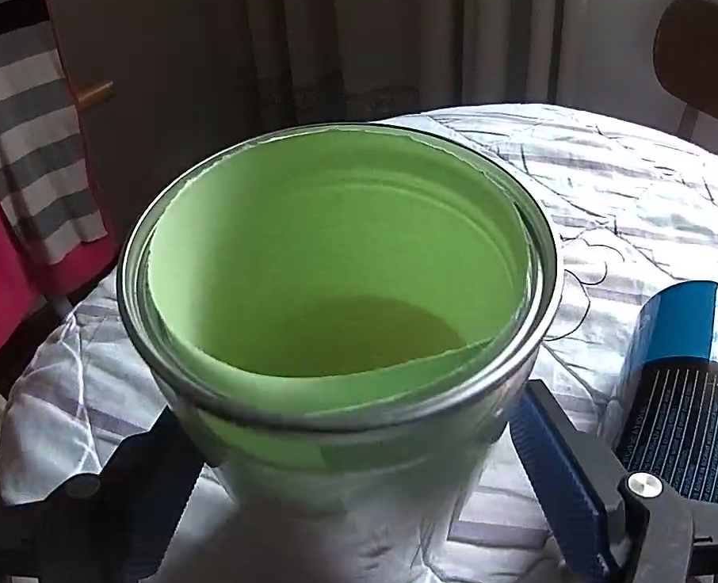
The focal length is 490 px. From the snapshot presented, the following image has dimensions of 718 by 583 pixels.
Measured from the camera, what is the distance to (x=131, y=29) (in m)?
0.97

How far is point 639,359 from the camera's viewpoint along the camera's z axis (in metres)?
0.15

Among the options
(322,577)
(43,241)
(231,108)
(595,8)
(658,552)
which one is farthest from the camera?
(231,108)

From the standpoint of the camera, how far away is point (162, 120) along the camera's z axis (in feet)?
3.76

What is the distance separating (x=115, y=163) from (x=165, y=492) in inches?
46.82

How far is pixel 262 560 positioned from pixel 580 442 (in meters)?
0.12

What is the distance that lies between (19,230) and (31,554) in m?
0.85

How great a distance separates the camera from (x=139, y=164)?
113.3 centimetres

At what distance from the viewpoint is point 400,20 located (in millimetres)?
823

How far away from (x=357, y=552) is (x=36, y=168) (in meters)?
0.84

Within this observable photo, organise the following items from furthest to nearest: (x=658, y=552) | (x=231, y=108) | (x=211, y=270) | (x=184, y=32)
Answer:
(x=231, y=108) → (x=184, y=32) → (x=211, y=270) → (x=658, y=552)

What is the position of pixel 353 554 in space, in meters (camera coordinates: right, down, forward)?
(-0.001, 0.057, 0.095)

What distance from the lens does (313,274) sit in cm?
10.4

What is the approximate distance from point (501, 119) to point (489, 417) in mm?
337

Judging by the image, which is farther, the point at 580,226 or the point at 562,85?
the point at 562,85

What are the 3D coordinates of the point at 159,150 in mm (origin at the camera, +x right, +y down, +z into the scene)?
(-528, -367, 1175)

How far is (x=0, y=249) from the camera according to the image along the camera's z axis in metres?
0.68

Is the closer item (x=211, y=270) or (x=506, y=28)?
(x=211, y=270)

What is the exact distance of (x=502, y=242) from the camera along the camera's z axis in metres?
0.08

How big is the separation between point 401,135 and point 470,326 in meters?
0.04

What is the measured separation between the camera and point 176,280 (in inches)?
2.95

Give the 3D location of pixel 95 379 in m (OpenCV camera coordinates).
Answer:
(-0.123, 0.043, 0.203)

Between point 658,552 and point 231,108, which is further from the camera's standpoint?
point 231,108
